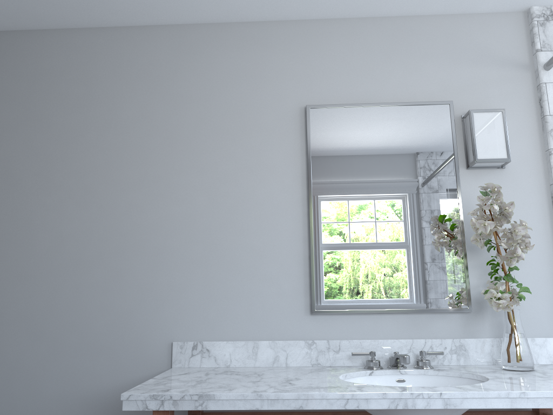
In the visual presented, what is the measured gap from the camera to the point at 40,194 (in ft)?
7.52

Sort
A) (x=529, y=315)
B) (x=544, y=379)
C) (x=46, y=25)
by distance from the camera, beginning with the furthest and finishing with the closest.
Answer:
(x=46, y=25) → (x=529, y=315) → (x=544, y=379)

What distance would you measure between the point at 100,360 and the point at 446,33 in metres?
2.25

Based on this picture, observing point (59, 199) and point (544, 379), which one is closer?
point (544, 379)

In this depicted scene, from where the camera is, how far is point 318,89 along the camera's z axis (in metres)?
2.34

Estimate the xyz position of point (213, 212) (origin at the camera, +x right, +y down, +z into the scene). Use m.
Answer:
(-0.30, 0.02, 2.24)

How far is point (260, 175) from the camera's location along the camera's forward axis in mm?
2264

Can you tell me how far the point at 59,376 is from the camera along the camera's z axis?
2.12 meters

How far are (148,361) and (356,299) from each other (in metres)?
0.96

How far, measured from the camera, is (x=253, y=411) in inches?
81.0

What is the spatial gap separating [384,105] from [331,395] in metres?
1.38

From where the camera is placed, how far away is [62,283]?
2203 mm

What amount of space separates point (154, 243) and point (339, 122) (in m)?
1.04

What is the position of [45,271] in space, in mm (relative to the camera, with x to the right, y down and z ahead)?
(-1069, 296, 2217)

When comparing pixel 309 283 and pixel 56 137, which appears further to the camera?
pixel 56 137

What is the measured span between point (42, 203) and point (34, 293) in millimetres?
423

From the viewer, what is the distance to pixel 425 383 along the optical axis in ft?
6.27

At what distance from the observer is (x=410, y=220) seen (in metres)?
2.17

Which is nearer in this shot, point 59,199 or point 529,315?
point 529,315

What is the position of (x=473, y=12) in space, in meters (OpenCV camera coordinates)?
(0.98, -0.97, 2.38)

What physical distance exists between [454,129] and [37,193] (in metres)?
2.00

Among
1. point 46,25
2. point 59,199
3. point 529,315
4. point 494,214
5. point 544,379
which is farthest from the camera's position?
point 46,25

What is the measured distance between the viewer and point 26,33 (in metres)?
2.47
